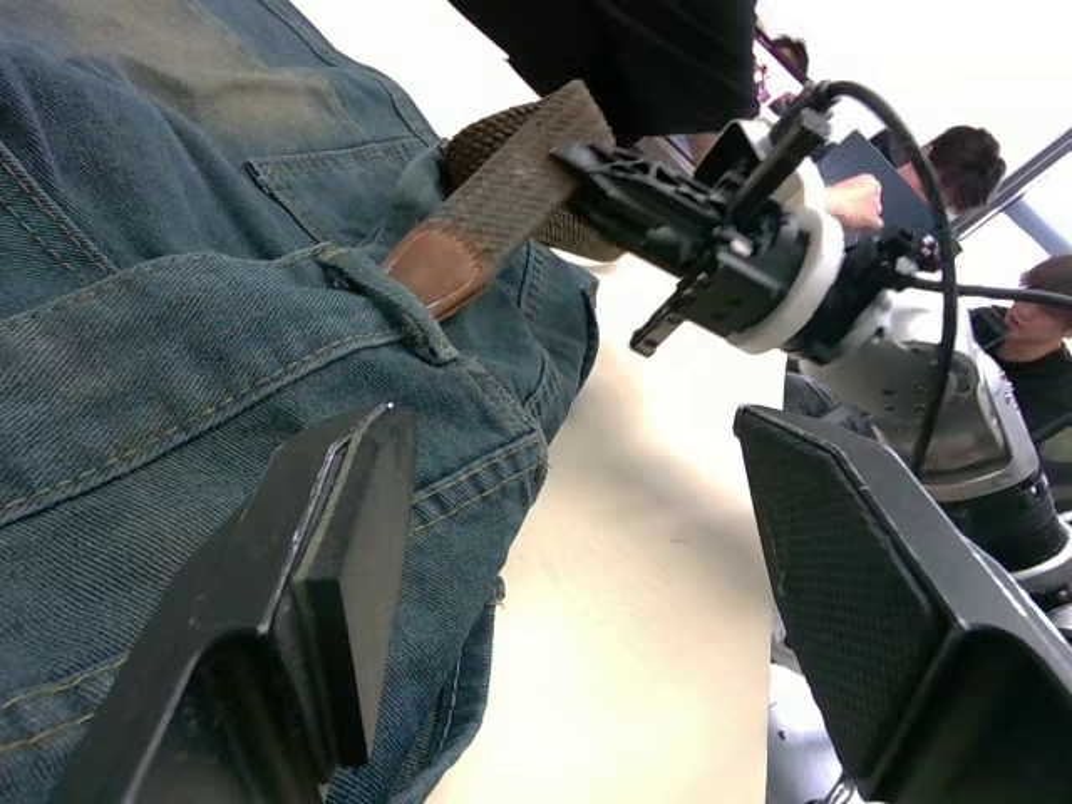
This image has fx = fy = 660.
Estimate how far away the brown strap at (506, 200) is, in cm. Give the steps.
Actual size ≈ 2.7 cm
Opposite edges: (478, 171), (535, 230)
Size in pixels = √((535 − 478)² + (230 − 171)²) = 82 px
Distance from the camera = focal length × actual size ÷ size in pixels = 660 × 2.7 ÷ 82 = 21.7 cm
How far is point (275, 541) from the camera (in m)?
0.061
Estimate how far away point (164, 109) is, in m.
0.222
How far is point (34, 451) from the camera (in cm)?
13.3
